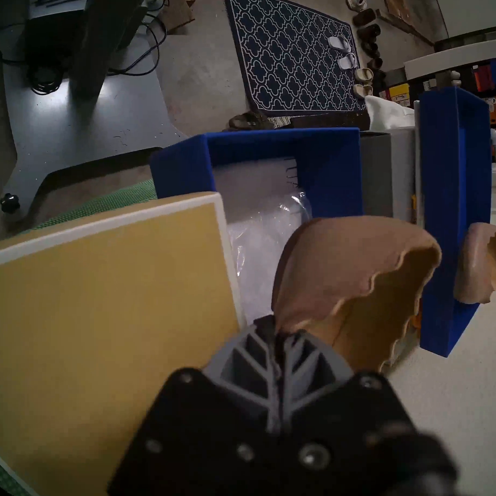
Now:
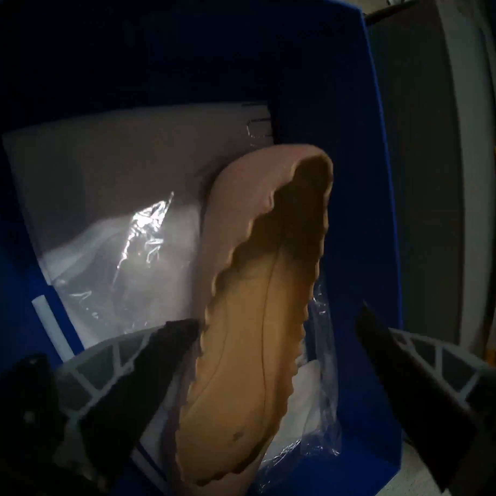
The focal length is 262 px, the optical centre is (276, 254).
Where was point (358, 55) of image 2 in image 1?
[353, 150]
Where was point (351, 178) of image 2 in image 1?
[344, 207]
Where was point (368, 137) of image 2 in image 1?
[354, 189]
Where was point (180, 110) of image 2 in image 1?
[256, 167]
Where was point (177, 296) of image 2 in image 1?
[254, 269]
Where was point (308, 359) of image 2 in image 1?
hidden
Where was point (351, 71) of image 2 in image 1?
[349, 156]
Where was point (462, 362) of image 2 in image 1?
on the gripper
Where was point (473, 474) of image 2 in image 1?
on the gripper
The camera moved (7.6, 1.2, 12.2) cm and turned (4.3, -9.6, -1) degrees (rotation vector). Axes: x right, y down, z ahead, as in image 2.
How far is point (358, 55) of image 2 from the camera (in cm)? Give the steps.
Same point in image 1: (353, 150)
Lens distortion: too large to triangulate
Depth ≈ 10.7 cm
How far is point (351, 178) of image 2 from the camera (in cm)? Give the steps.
Same point in image 1: (344, 207)
Lens distortion: small
Without the rotation = (344, 207) rotated by (-4.3, 9.6, 1) degrees = (393, 227)
Disparity in y = 227 - 178 = 49 px
Pixels from centre = 227 - 254 = -27 px
Depth = (focal length × move down - pixels from centre × move ahead) / disparity = (262 × 1.2 - (-27) × 12.2) / 49 = (314.4 - (-329.4)) / 49 = 643.8 / 49 = 13.1 cm
